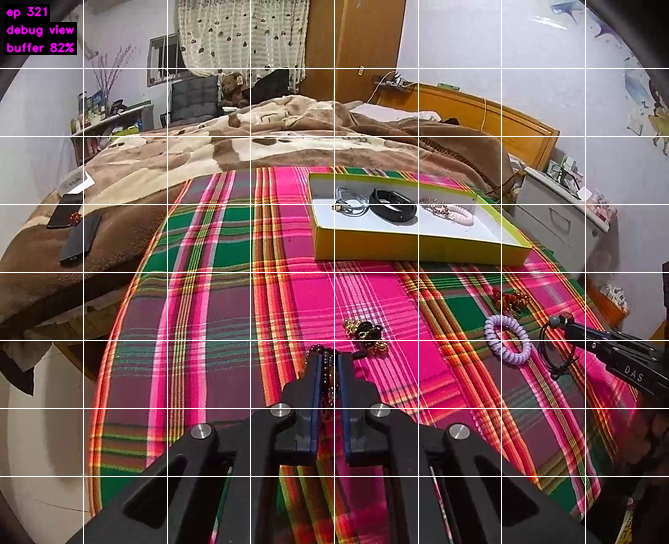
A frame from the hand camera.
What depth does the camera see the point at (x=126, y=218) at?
37.1 centimetres
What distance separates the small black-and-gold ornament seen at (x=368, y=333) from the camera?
17.1 centimetres
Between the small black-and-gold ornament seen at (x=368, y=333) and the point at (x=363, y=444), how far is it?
11.0 centimetres
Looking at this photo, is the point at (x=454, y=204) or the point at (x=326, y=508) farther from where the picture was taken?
the point at (x=454, y=204)
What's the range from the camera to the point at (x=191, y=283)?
19.5 centimetres
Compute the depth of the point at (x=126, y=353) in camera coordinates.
13.8 centimetres
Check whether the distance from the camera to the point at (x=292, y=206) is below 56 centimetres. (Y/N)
Y
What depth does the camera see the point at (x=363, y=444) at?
6.3 centimetres
